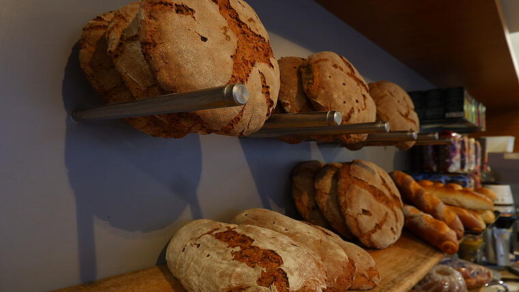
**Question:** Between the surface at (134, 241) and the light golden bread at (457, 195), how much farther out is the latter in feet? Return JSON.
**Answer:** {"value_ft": 2.7}

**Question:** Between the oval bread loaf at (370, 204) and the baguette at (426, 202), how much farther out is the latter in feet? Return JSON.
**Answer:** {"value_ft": 1.0}

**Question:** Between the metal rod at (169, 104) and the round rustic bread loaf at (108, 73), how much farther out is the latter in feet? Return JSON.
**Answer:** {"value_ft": 0.5}

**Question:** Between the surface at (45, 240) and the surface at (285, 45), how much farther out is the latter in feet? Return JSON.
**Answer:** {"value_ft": 1.9}

